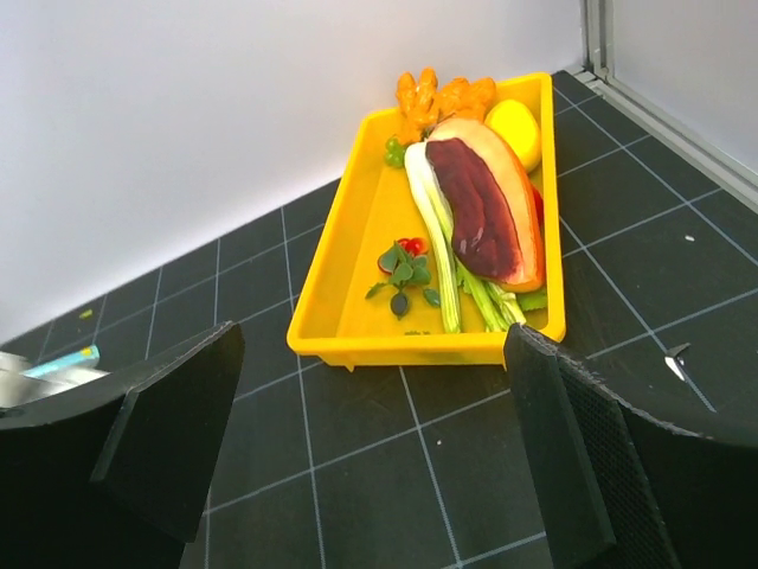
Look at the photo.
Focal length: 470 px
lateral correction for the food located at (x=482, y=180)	right
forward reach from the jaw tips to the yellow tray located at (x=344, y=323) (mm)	206
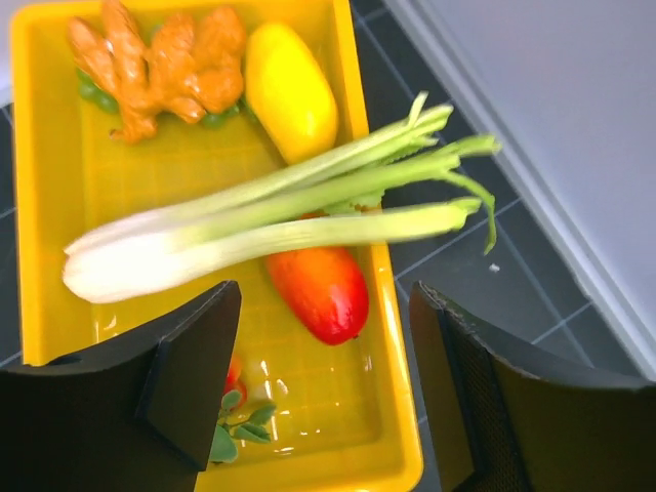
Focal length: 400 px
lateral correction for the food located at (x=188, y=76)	left
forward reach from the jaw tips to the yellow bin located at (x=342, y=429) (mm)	9
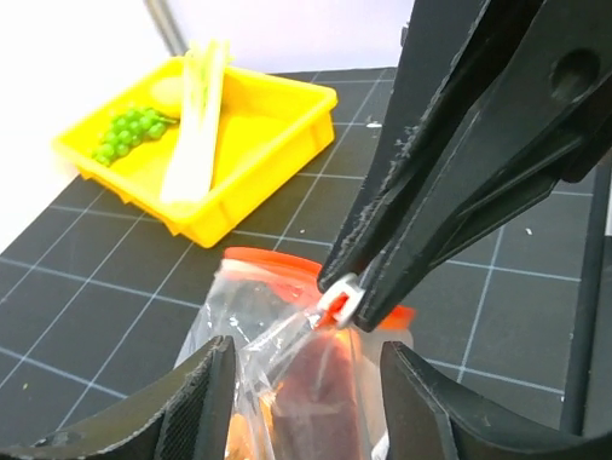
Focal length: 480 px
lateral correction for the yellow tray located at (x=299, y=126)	left
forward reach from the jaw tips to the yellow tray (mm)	396
